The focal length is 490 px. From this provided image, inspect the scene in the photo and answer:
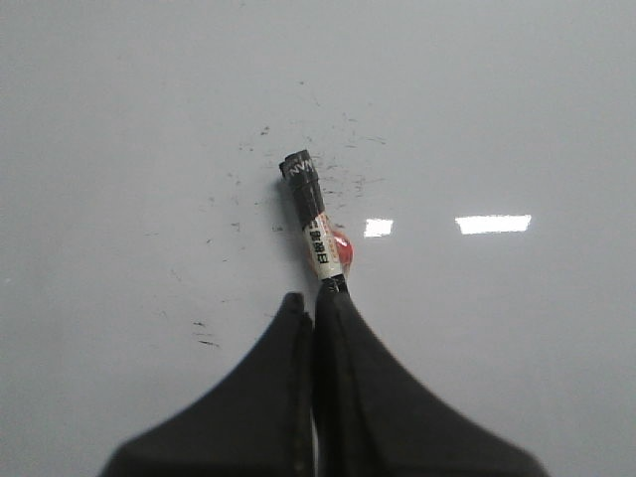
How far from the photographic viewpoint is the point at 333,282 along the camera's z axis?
0.29 m

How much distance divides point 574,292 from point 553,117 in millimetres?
116

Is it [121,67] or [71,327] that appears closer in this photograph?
[71,327]

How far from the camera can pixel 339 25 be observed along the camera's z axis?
339 millimetres

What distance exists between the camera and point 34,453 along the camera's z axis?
12.21 inches

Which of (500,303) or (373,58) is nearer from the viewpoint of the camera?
(500,303)

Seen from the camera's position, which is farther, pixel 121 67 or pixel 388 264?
pixel 121 67

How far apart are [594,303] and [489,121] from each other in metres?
0.14

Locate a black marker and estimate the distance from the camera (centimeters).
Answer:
(309, 214), 29.4 centimeters

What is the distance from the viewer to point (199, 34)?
342 mm

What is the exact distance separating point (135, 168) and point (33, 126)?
7.8 cm

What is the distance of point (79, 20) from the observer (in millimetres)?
347

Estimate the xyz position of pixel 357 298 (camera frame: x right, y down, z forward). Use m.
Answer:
(0.025, 0.054, 0.317)

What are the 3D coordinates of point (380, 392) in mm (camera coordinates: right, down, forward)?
(9, 27, 76)

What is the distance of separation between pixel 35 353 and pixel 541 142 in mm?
359

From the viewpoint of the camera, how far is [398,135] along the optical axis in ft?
1.08

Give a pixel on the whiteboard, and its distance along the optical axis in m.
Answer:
(517, 109), 0.329 m

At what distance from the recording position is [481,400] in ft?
1.01

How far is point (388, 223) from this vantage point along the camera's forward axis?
32.3 cm
